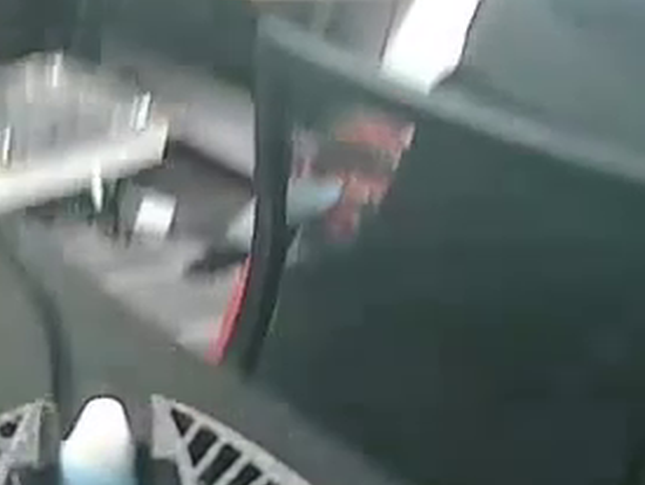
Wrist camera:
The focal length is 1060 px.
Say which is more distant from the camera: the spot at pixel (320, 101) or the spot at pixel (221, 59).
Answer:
spot at pixel (221, 59)
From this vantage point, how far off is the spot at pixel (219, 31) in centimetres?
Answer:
238.3
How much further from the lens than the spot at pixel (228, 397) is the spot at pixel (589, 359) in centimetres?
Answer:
15.8
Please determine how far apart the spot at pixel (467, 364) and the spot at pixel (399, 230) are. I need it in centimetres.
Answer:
11.4
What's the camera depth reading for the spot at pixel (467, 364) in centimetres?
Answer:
84.0
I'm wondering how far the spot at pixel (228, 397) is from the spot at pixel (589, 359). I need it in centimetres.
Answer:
28.8
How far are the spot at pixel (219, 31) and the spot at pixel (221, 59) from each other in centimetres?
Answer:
6.3
